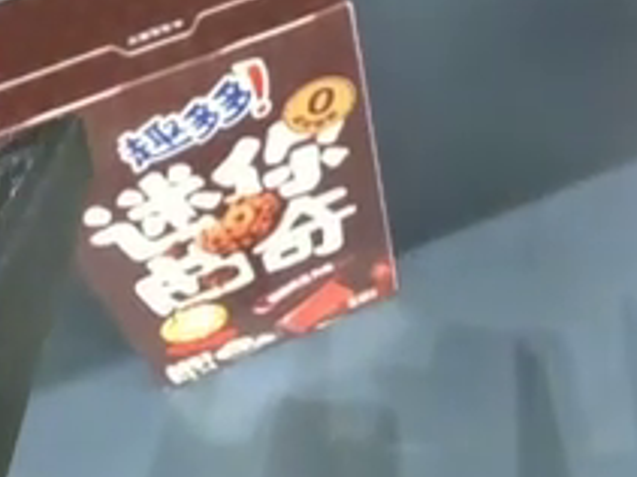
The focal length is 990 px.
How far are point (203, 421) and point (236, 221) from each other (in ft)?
0.306

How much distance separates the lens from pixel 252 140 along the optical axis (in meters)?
0.261

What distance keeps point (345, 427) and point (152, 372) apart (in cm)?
6.8

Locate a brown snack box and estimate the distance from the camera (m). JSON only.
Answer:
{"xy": [197, 173], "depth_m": 0.262}

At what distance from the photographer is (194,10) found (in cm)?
23.4

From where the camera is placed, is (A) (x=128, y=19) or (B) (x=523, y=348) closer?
(A) (x=128, y=19)

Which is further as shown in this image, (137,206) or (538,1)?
(538,1)

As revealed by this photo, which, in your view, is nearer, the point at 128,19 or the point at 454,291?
the point at 128,19

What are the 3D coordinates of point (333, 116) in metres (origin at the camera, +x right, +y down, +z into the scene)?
(0.004, -0.033, 0.267)

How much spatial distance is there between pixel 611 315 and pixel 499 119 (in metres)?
0.097

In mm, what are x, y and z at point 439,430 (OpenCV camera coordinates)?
(41, 64, 338)

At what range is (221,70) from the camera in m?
0.236

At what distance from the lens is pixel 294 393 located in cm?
35.1

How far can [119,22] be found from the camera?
233mm

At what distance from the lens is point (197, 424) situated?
35.0 cm

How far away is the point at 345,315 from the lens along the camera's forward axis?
0.364m

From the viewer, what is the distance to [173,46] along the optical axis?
23.1 centimetres
